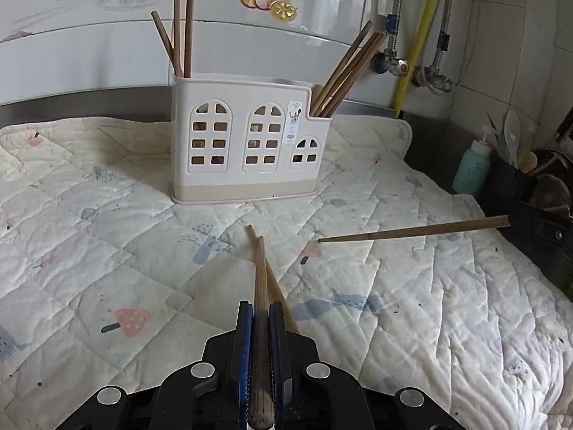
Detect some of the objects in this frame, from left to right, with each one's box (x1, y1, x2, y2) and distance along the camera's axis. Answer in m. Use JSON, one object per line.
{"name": "teal soap bottle", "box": [452, 126, 493, 197], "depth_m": 0.514}
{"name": "black utensil holder", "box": [478, 158, 537, 216], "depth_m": 0.449}

